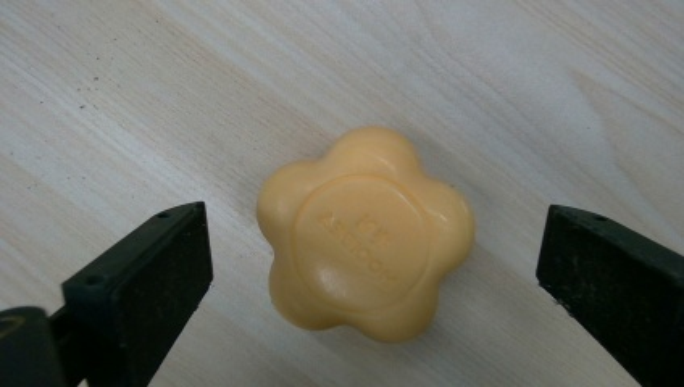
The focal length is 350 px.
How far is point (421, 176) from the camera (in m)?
0.102
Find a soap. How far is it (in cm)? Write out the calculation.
Position in the image: (367, 224)
Edge pixels: (286, 166), (432, 317)
Size in pixels = sqrt((432 - 286)^2 + (317 - 166)^2) = 210 px
Physical size ≈ 6.1 cm
Depth = focal length * physical size / size in pixels = 350 * 6.1 / 210 = 10.2 cm
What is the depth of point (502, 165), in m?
0.128
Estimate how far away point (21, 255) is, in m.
0.138
